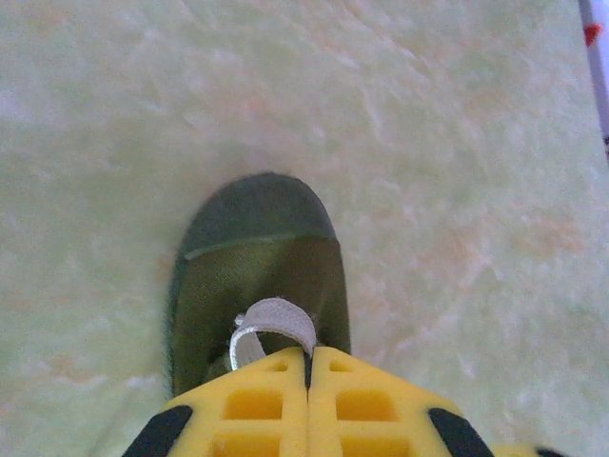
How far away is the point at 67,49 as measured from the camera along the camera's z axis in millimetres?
194

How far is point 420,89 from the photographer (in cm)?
32.6

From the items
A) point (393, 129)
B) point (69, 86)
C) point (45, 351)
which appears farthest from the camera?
point (393, 129)

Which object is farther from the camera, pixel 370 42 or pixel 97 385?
pixel 370 42

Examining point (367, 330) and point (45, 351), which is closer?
point (45, 351)

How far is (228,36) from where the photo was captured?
24.1 centimetres

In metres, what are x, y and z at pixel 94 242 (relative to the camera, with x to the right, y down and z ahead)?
(-0.106, 0.007, 0.187)

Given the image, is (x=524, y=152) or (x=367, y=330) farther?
(x=524, y=152)

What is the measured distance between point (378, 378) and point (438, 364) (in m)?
0.25

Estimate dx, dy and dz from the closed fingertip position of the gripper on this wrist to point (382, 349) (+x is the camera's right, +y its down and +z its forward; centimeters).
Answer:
(5.4, 5.7, 17.0)

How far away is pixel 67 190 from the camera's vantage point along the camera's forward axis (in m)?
0.18

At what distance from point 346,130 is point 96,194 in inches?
6.80

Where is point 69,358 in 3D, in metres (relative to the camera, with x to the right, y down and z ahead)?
(-0.111, 0.062, 0.175)

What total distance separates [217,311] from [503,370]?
27.7 centimetres

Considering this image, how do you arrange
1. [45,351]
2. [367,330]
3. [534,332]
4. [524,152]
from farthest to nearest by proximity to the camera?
[524,152]
[534,332]
[367,330]
[45,351]

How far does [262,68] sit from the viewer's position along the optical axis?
250mm

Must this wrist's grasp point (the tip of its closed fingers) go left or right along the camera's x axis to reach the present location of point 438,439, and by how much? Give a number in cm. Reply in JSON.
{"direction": "right", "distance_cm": 1.9}

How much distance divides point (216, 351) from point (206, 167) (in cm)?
10.6

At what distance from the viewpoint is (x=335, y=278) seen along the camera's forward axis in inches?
8.19

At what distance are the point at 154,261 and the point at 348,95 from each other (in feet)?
0.61

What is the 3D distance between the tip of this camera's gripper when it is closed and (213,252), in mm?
98

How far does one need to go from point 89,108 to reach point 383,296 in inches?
8.60

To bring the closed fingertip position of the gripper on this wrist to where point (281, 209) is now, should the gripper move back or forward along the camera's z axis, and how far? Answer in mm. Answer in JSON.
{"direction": "forward", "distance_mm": 103}

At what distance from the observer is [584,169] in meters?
0.46

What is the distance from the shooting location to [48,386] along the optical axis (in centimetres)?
17.0

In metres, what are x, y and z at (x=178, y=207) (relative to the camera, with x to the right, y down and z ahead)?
(-0.071, -0.012, 0.210)

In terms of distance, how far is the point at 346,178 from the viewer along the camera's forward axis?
0.27 metres
